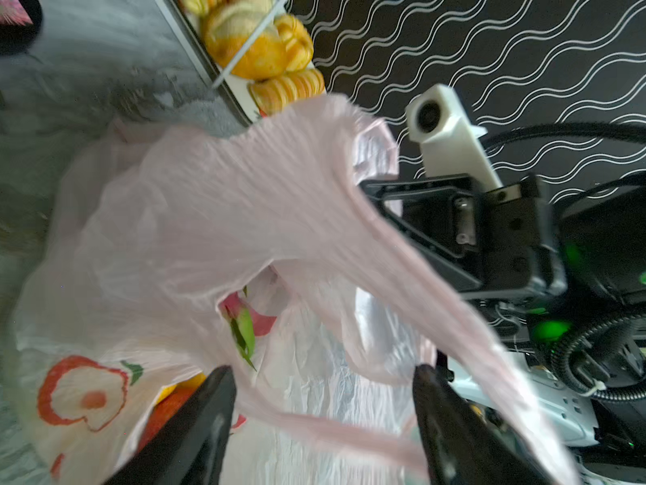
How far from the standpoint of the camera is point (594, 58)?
35.8 centimetres

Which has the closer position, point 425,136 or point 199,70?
point 425,136

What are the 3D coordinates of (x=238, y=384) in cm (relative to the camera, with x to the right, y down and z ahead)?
(-4.4, 6.8, 14.5)

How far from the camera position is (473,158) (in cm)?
18.3

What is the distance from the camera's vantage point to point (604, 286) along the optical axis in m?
0.177

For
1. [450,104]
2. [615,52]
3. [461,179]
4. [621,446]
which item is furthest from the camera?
[615,52]

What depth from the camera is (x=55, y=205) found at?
8.86 inches

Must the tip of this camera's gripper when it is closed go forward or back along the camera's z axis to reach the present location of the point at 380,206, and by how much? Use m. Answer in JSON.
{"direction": "forward", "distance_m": 0.042}

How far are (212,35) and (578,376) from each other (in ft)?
1.680

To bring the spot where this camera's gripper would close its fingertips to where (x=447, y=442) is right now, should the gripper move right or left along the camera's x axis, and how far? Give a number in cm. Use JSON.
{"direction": "right", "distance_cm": 3.3}

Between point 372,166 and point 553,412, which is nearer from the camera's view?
point 372,166

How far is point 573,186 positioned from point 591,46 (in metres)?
0.192

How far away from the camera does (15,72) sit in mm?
221

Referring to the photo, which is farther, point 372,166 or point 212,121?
point 212,121

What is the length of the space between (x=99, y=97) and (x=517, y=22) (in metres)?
0.545

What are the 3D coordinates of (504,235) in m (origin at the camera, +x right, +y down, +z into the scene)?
(0.104, -0.004, 0.154)

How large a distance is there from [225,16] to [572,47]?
48.4cm

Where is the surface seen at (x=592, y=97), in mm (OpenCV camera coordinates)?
(391, -196, 377)

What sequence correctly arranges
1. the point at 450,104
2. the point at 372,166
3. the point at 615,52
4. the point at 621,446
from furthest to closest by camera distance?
the point at 615,52 > the point at 621,446 > the point at 450,104 > the point at 372,166

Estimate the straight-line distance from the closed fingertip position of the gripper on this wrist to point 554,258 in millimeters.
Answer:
131

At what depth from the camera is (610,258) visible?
0.547 feet

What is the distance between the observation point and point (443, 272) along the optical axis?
0.145 meters

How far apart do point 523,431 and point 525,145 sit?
500mm

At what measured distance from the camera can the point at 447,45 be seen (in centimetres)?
42.9

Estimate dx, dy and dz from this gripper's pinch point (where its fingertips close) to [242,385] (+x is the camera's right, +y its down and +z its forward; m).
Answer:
(-0.042, 0.024, 0.050)

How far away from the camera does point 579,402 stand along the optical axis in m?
0.346

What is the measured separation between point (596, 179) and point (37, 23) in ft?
2.334
